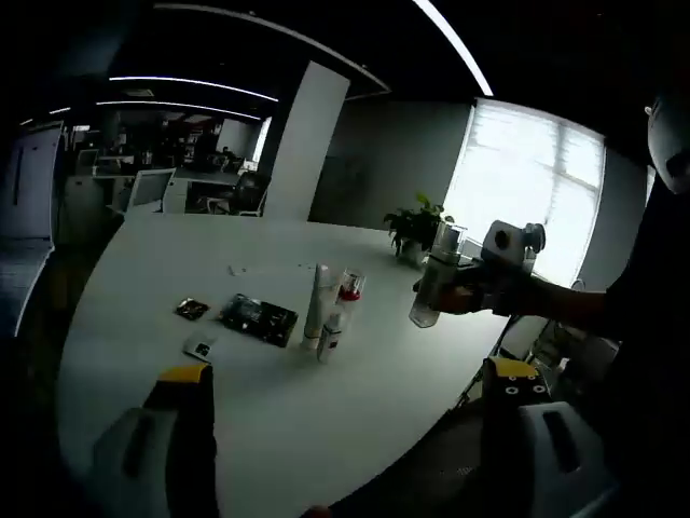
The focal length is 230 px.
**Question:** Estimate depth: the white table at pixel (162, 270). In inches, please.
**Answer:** 17.9 in

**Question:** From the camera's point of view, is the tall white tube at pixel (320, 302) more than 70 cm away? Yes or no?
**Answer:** no

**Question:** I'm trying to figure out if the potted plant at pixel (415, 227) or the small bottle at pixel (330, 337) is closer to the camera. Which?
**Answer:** the small bottle

